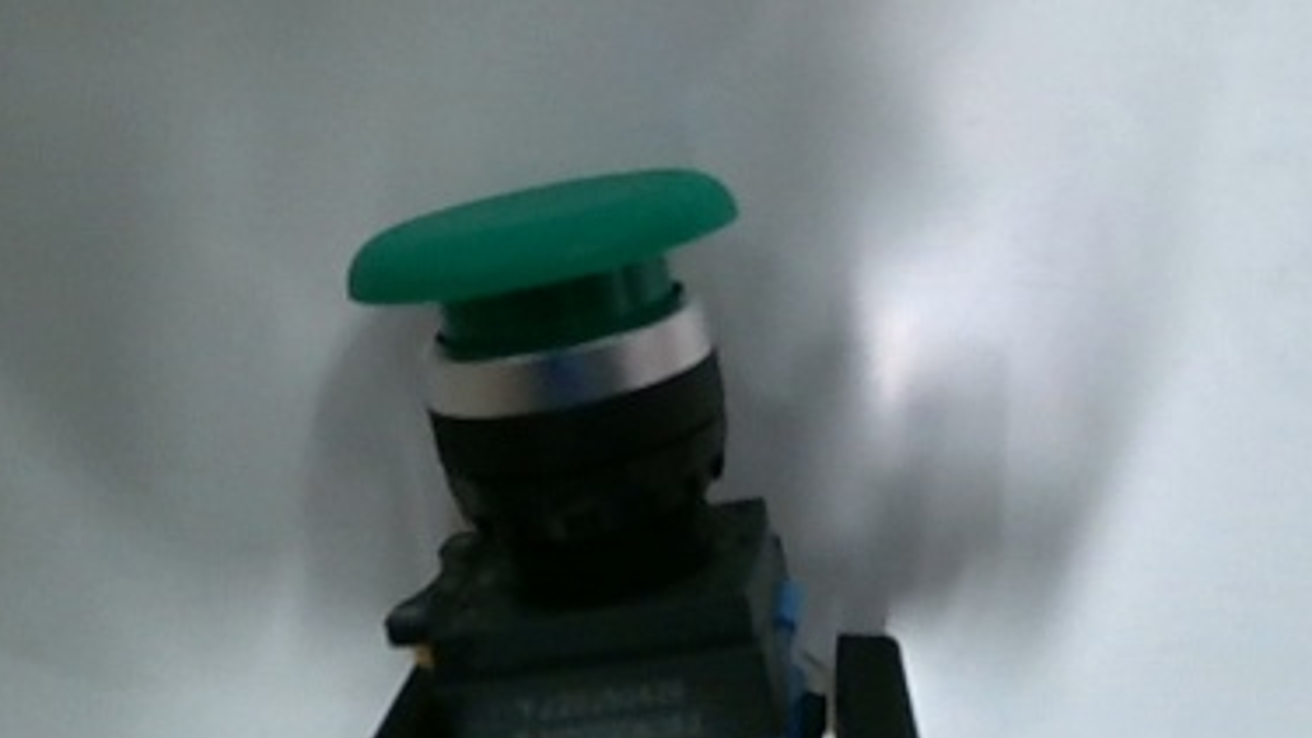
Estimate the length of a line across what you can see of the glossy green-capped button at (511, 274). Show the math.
Real size ≈ 3.2 cm
Opposite edges: (382, 303), (716, 229)
Apparent size = √((716 - 382)² + (303 - 229)²) = 342 px
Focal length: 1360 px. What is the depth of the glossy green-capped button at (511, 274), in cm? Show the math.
Distance = focal length × real size / apparent size = 1360 × 3.2 / 342 = 12.7 cm
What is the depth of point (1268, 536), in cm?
18.4
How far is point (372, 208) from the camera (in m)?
0.172
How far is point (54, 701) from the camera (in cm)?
17.9
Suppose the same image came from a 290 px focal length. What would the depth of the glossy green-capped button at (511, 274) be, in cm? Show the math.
Distance = focal length × real size / apparent size = 290 × 3.2 / 342 = 2.7 cm
